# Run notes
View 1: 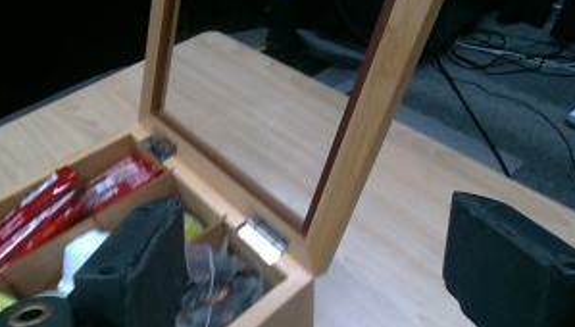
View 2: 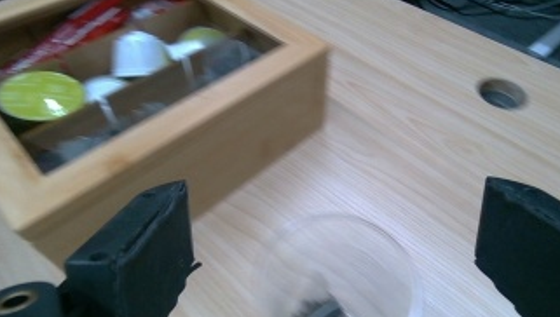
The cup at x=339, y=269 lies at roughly 260mm from the camera.
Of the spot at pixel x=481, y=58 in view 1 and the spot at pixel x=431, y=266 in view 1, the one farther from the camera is the spot at pixel x=481, y=58 in view 1.
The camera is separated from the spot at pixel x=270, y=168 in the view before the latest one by 306mm.
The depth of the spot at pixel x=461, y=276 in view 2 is 254mm.
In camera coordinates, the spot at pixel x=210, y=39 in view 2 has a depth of 343mm.
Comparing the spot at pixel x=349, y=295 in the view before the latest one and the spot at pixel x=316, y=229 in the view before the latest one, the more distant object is the spot at pixel x=349, y=295 in the view before the latest one.
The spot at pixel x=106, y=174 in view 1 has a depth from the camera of 362mm.
